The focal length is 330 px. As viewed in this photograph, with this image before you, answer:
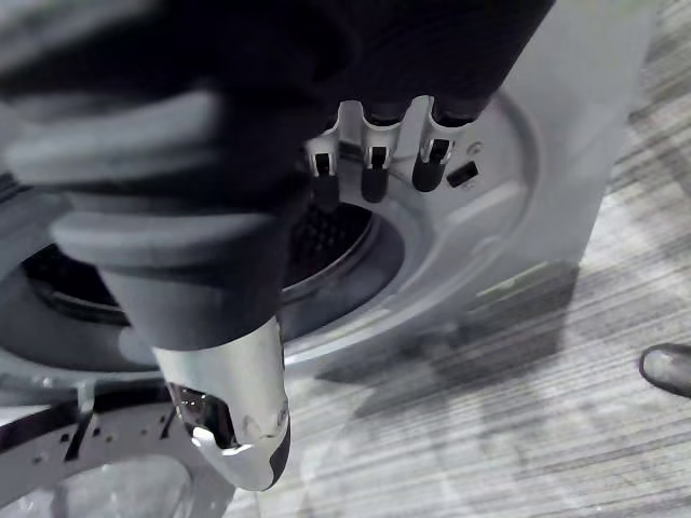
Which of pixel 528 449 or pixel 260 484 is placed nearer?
pixel 260 484

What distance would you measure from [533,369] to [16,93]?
2.015 ft

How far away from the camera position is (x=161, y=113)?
0.044m

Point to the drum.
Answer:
(323, 236)

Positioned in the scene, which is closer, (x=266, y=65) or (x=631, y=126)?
(x=266, y=65)

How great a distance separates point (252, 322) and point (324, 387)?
1.766ft

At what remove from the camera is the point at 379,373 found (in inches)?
20.09

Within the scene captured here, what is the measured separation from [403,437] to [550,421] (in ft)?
0.787

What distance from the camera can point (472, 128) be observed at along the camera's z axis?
0.172 meters

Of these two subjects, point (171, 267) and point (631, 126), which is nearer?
point (171, 267)

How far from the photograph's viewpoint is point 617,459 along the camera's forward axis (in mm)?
439

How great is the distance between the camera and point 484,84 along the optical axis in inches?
3.37

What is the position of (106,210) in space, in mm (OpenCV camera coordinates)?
(-38, -10, 54)

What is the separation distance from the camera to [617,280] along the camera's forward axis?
18.82 inches

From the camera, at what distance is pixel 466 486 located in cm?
52.5

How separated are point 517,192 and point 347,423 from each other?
1.879ft

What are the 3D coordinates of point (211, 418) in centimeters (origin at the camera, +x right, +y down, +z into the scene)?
(-3.0, 3.5, 7.8)

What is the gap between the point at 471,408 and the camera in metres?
0.546
